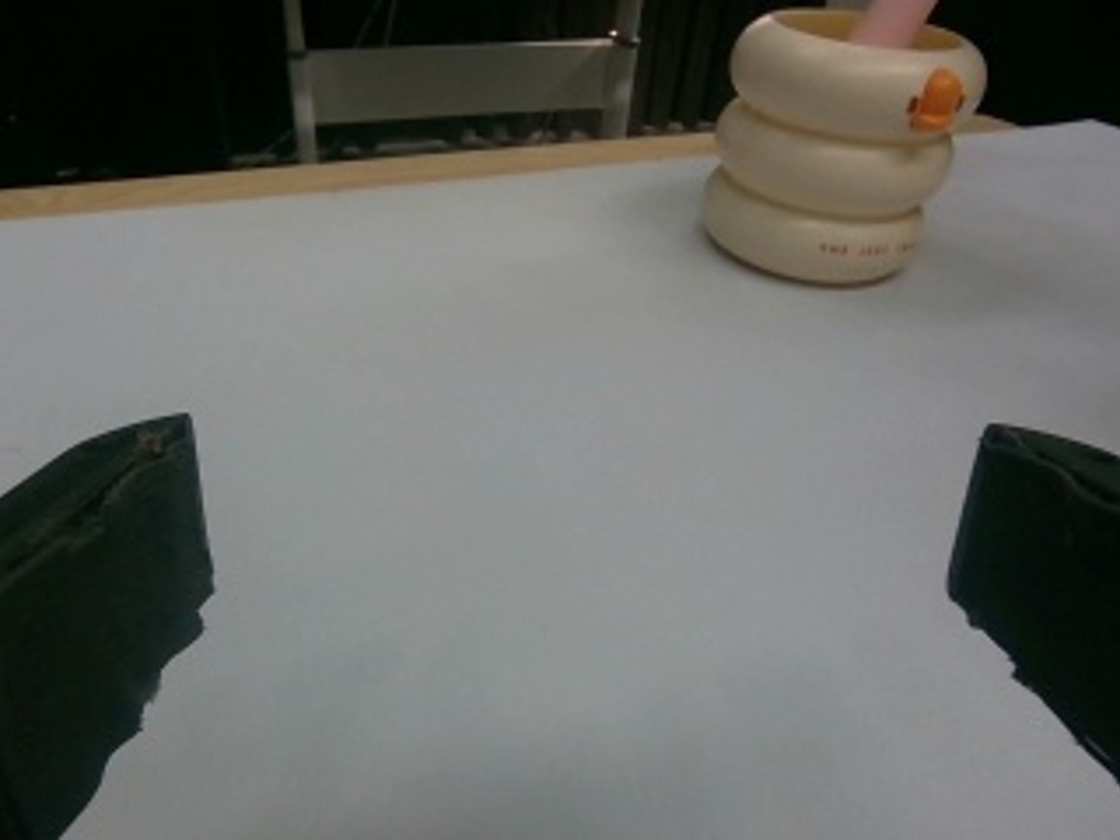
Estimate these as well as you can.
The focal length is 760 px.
Check whether the cup measures more than 16 cm from side to side.
Answer: No
camera to the cup distance pls
No need to be exact.
Answer: The depth is 30 cm.
